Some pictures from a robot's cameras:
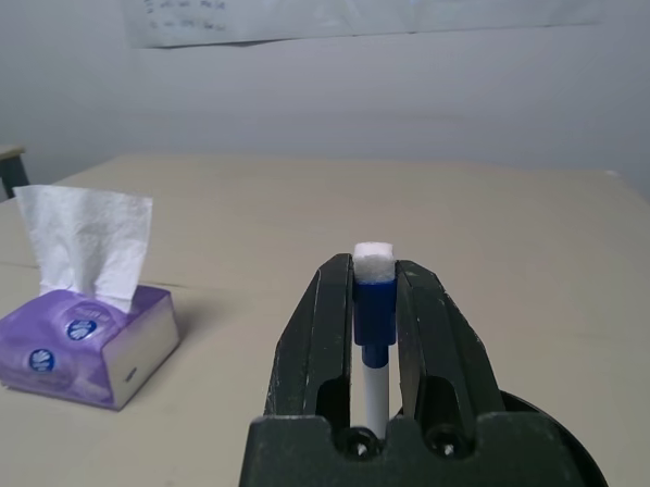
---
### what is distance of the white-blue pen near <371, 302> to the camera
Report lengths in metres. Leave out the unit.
0.124

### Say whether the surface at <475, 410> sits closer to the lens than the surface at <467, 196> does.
Yep.

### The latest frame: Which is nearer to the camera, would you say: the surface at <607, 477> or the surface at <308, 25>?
surface at <607, 477>

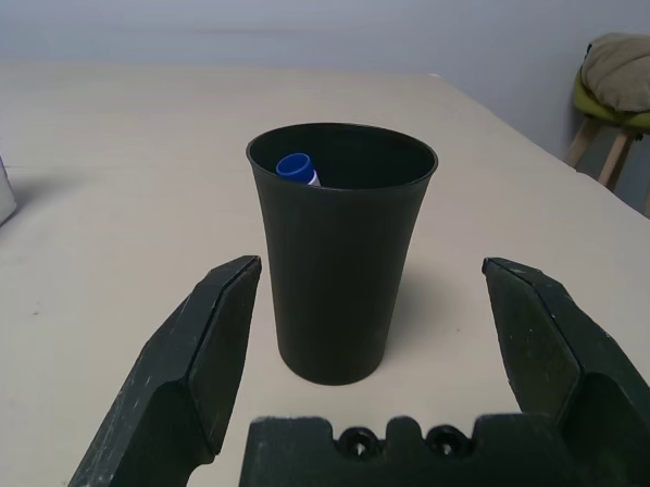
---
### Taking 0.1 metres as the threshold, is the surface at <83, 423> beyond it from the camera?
Yep.

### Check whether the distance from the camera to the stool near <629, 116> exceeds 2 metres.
Nope.

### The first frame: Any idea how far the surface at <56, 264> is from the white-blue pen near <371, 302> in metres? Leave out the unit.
0.355

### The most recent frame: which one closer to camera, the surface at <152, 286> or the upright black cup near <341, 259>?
upright black cup near <341, 259>

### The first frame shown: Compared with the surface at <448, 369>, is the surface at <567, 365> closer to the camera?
Nope.

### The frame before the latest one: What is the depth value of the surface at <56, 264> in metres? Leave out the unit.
0.375

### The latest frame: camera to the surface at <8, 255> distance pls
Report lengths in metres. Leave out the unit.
0.309

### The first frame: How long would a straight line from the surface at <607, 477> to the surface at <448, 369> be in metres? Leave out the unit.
0.293

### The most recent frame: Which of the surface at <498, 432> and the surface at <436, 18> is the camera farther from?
surface at <436, 18>

